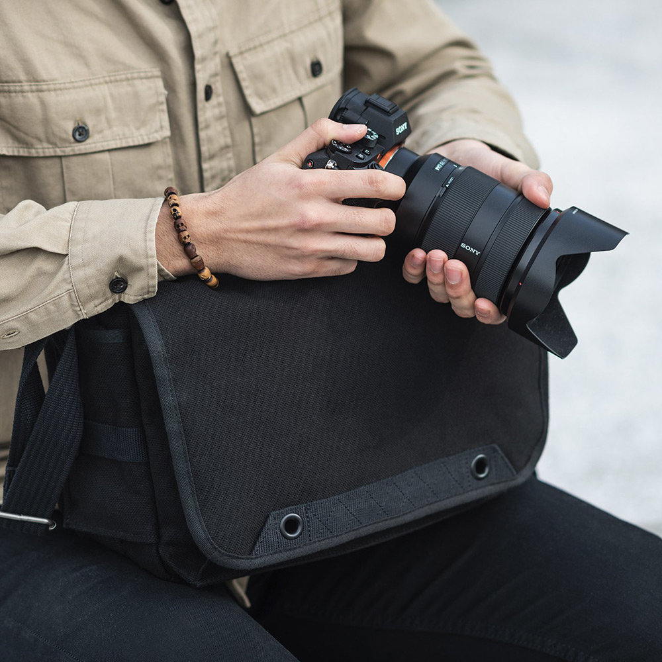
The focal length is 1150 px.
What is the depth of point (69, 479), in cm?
86.1
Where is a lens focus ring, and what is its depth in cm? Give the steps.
Position in the image: (507, 249)
Opposite edges: (480, 296), (532, 203)
Apparent span = sqrt((532 - 480)^2 + (296 - 203)^2) = 107 px
Actual span ≈ 7.9 cm
Depth = focal length * actual span / apparent span = 1150 * 7.9 / 107 = 84.9 cm
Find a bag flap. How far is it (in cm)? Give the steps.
Position in the image: (332, 408)
Opposite edges: (163, 408), (544, 408)
Apparent span = 544 - 163 = 381 px
Actual span ≈ 28.5 cm
Depth = focal length * actual span / apparent span = 1150 * 28.5 / 381 = 86.0 cm
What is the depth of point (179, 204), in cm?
85.9
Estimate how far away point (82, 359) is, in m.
0.839
